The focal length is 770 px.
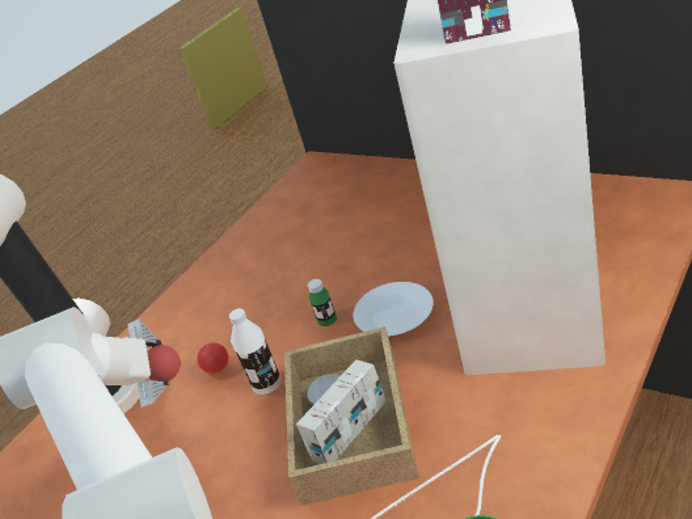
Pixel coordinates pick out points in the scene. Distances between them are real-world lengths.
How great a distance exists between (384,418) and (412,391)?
7.9 centimetres

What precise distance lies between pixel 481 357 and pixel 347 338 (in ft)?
0.828

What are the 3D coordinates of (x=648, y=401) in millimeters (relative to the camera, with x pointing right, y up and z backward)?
(830, -391, -2146)

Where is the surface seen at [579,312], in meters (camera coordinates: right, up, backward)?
(0.389, -0.088, -1.295)

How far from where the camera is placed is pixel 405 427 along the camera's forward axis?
1261mm

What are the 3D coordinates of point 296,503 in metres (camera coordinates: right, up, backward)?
(-0.081, -0.406, -1.288)

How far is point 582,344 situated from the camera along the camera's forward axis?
1.336 metres

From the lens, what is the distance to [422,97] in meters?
1.095

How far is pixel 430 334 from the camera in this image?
153.2 cm

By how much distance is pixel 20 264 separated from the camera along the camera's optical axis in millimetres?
1372

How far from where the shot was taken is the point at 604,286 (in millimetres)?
1519

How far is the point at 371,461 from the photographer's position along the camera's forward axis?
1.235m

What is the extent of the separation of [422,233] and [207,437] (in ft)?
2.253

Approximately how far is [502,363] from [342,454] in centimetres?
32.6

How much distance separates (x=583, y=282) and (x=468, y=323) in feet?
0.676

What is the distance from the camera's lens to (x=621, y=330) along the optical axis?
1.415m

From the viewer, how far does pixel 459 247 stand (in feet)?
4.089
